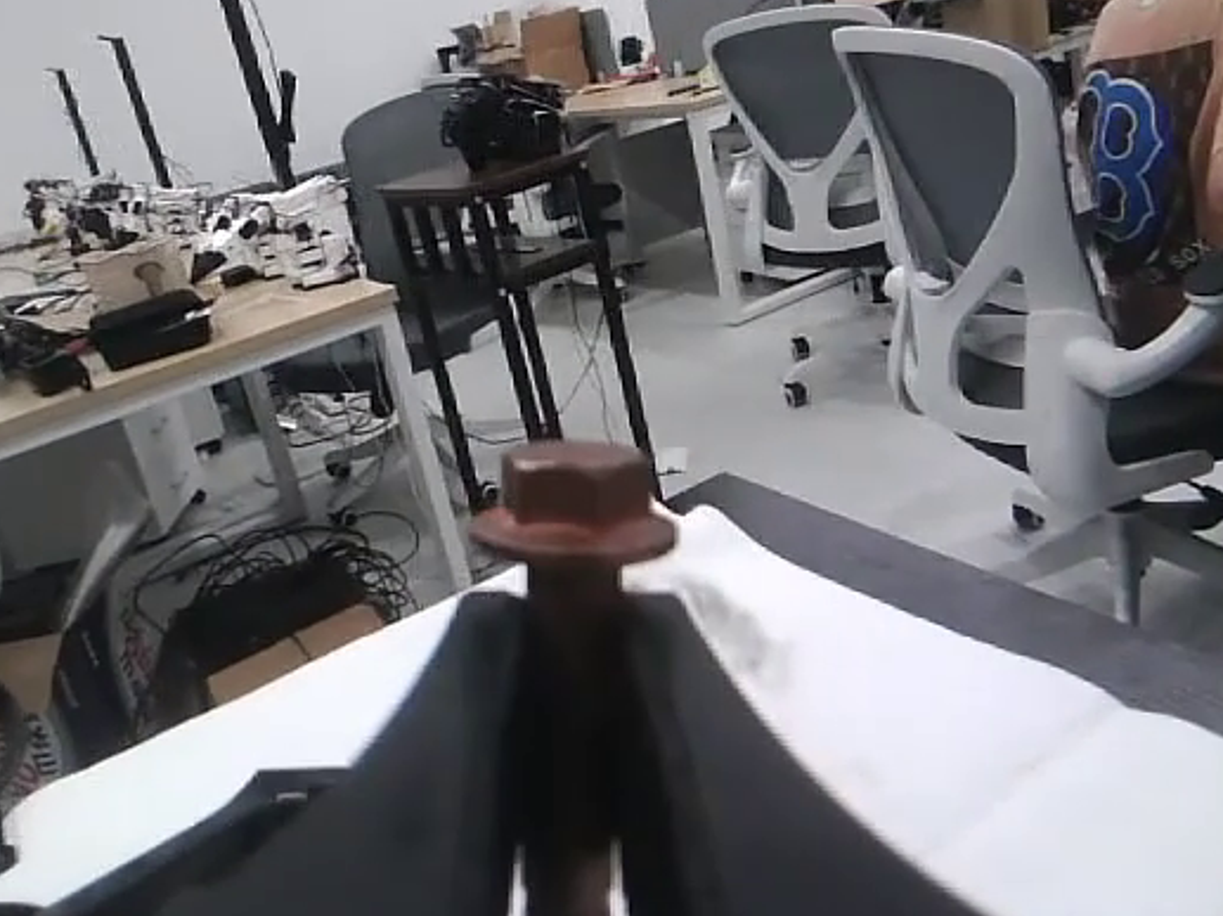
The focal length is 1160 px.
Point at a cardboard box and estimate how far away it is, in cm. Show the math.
Location: (1006, 13)
Edge pixels: (945, 24), (1046, 12)
Span in the image = √((1046 - 945)² + (24 - 12)²) = 102 px
Actual span ≈ 27.8 cm
Depth = focal length · actual span / span in the image = 1160 · 27.8 / 102 = 316.2 cm
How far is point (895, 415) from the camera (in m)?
2.850
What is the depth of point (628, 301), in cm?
441.8
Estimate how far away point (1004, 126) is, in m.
1.424
